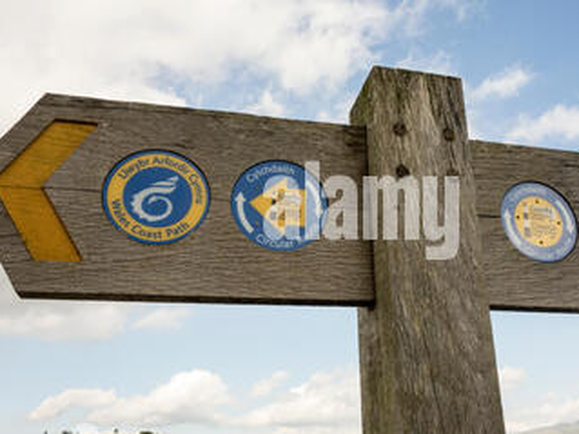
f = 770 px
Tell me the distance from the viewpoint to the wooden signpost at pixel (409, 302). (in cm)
53.5 centimetres
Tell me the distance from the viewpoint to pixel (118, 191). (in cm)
54.0 centimetres
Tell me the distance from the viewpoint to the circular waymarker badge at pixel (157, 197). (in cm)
54.2 centimetres
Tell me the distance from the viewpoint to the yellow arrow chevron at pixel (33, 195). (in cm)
52.6 centimetres
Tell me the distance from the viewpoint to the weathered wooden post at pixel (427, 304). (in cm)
54.0 centimetres
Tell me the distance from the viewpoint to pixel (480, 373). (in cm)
53.7 centimetres
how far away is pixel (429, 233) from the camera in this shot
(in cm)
56.5 centimetres
